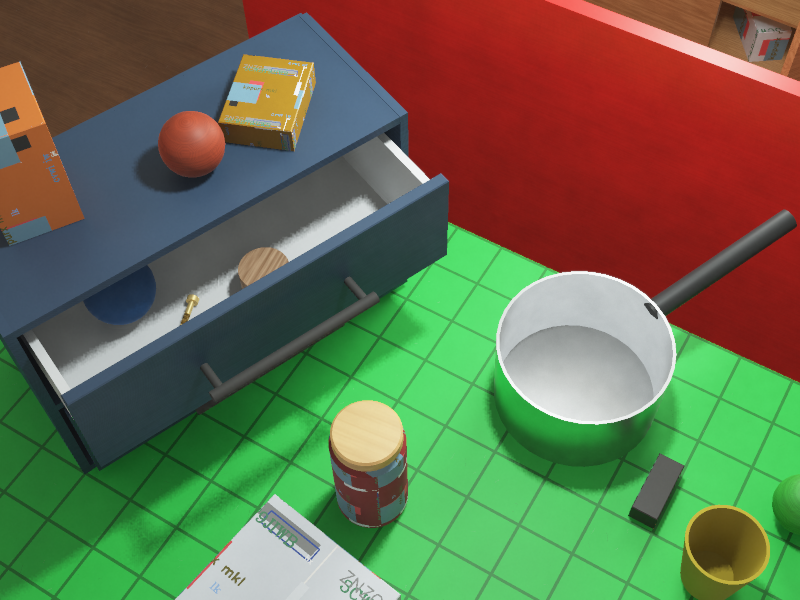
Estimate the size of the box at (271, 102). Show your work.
Real size ≈ 7.0 cm
Opposite edges: (228, 97), (307, 107)
Apparent size = √((307 - 228)² + (107 - 97)²) = 80 px
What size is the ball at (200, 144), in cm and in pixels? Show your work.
Real size ≈ 5.5 cm
Opposite edges: (158, 144), (224, 144)
Apparent size = 224 - 158 = 66 px
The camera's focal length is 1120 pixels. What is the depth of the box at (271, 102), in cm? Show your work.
Distance from the camera = focal length · real size / apparent size = 1120 · 7.0 / 80 = 98.0 cm
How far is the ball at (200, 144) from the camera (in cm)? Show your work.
Distance from the camera = focal length · real size / apparent size = 1120 · 5.5 / 66 = 93.3 cm
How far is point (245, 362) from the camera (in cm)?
98.5
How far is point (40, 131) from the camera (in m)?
0.858
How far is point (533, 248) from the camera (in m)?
1.574
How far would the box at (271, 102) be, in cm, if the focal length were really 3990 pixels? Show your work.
Distance from the camera = focal length · real size / apparent size = 3990 · 7.0 / 80 = 349.1 cm
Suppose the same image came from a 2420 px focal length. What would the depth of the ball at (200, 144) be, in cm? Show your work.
Distance from the camera = focal length · real size / apparent size = 2420 · 5.5 / 66 = 201.7 cm
